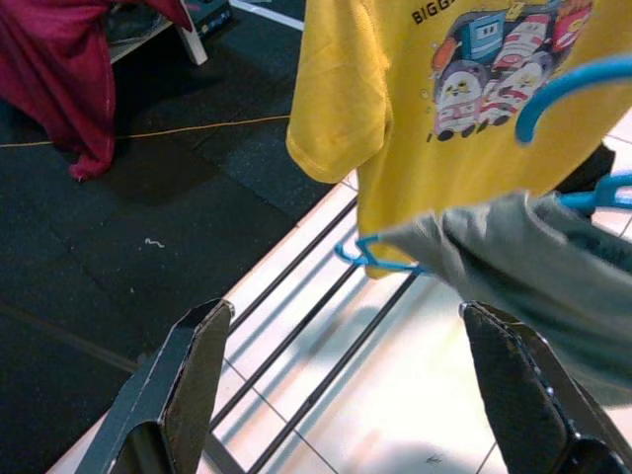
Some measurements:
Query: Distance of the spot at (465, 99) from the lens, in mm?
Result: Approximately 461 mm.
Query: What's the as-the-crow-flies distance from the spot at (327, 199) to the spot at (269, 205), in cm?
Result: Best guess: 15.8 cm.
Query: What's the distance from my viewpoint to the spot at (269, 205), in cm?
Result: 108.7 cm.
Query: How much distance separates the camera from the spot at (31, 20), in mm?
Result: Close to 963 mm.
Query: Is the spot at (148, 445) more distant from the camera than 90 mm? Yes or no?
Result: no
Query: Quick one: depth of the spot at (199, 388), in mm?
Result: Maybe 85 mm.
